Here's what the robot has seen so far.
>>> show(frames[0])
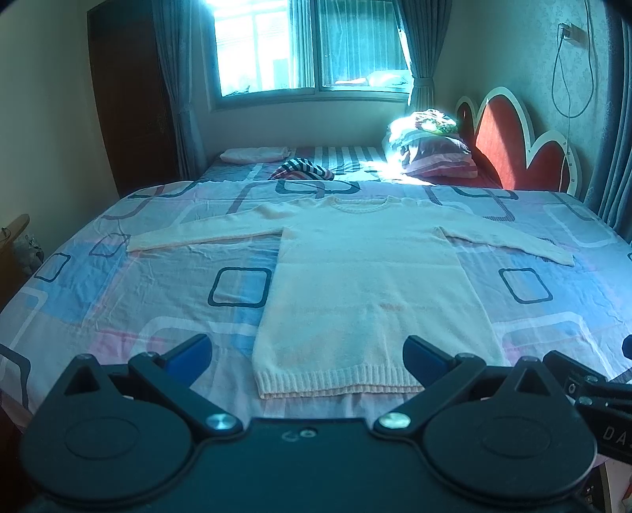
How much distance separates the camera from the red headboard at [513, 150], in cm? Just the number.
126.8

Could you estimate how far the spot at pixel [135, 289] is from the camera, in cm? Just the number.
50.8

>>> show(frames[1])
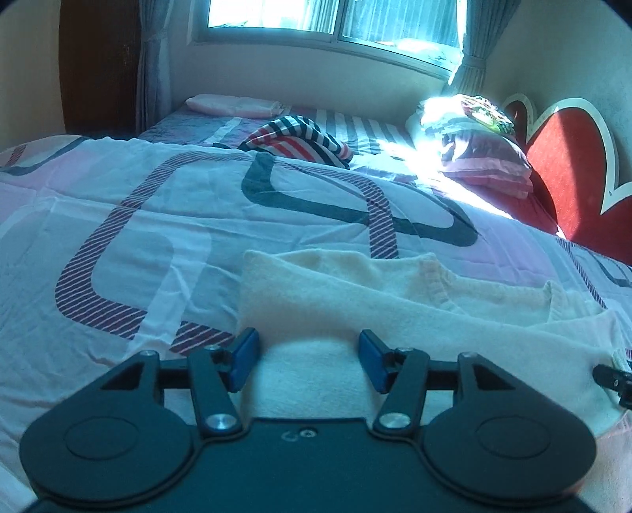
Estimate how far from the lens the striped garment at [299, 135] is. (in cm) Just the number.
71.8

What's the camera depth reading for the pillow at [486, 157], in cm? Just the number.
100.8

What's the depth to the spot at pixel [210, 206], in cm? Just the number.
24.7

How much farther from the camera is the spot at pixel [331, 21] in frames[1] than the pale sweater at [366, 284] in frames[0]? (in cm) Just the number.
78.2

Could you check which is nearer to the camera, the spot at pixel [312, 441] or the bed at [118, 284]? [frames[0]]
spot at pixel [312, 441]

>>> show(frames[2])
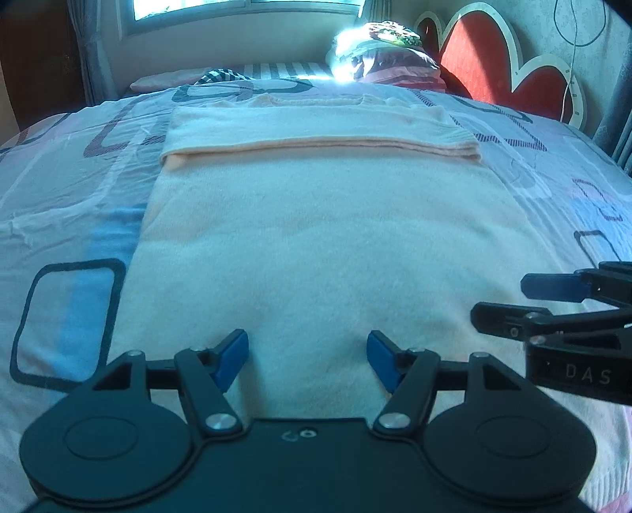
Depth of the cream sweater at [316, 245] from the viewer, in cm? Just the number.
20.3

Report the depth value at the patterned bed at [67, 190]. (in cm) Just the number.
25.3

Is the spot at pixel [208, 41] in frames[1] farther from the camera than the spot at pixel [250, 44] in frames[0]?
nope

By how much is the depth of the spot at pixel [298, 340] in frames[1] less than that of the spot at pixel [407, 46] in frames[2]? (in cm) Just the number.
96.1

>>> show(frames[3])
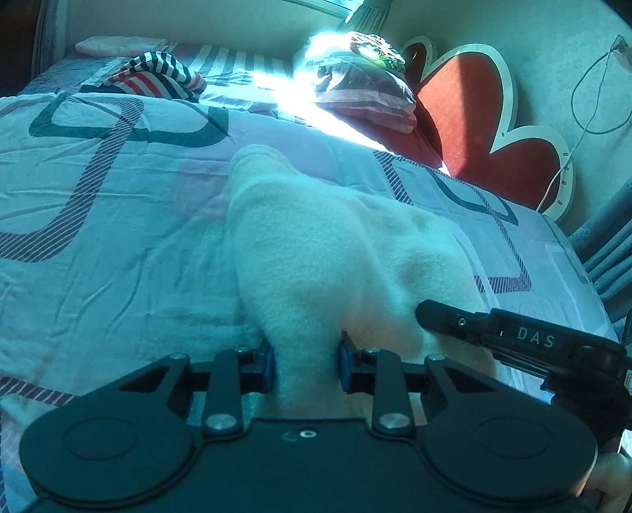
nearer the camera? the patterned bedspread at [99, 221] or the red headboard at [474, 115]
patterned bedspread

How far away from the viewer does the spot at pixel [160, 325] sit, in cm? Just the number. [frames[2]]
15.6

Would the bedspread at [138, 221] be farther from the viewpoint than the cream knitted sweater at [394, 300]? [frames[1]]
yep

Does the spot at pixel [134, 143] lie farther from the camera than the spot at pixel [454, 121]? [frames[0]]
yep

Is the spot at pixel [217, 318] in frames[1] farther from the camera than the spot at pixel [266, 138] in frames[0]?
nope

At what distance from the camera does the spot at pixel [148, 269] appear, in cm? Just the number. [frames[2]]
18.1

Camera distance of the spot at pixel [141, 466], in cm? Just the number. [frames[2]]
4.1

